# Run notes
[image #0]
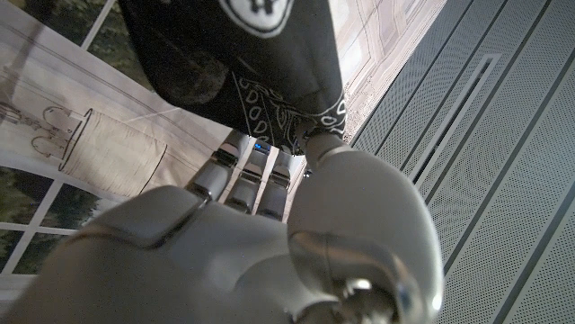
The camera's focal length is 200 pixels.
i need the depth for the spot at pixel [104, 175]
332 millimetres
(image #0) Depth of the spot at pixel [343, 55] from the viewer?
447 millimetres
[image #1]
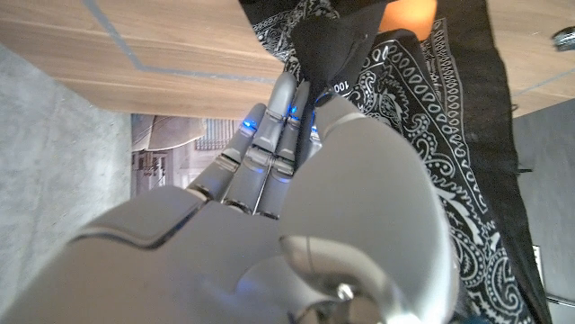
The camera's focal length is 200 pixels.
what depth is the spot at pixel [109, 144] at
666 millimetres
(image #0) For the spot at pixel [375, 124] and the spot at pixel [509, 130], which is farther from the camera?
the spot at pixel [375, 124]
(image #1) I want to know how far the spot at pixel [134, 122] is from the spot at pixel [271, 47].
590 millimetres
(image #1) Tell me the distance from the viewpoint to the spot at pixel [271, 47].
385 millimetres
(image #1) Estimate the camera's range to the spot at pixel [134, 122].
688 millimetres
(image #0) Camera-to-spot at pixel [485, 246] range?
871 millimetres
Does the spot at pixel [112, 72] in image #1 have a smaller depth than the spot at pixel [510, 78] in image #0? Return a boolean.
true
